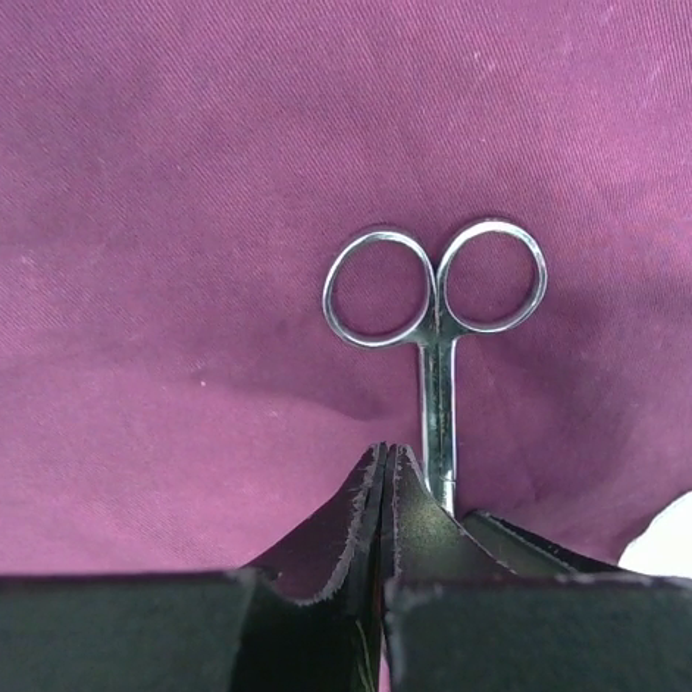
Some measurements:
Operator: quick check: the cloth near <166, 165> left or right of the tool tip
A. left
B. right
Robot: A
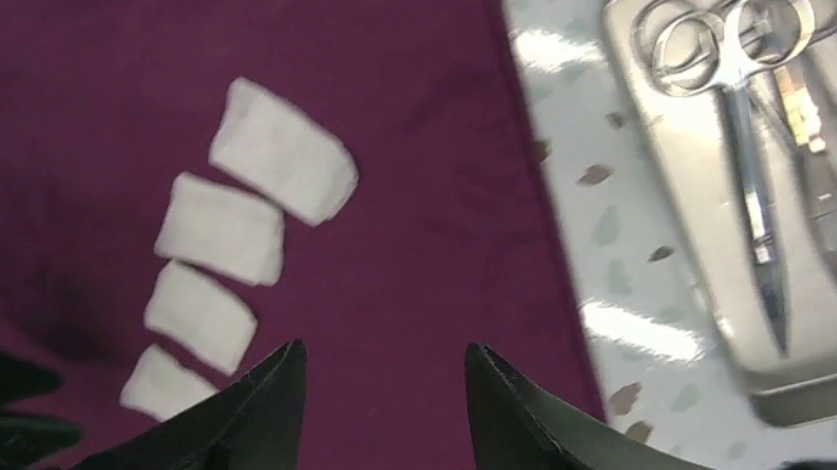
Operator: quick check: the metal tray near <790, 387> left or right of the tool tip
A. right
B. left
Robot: A
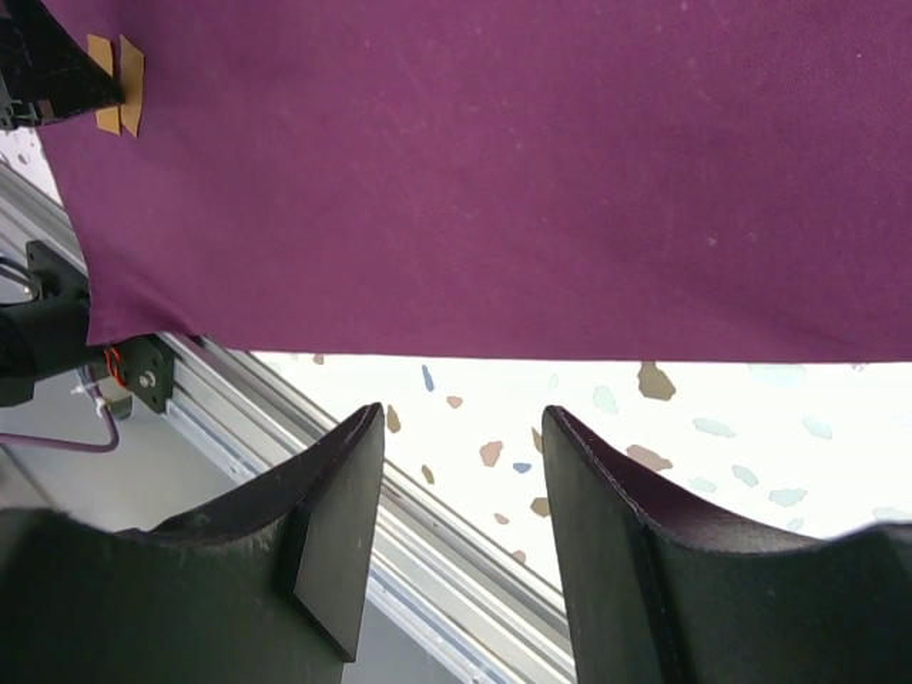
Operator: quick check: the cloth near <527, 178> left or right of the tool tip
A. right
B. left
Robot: A
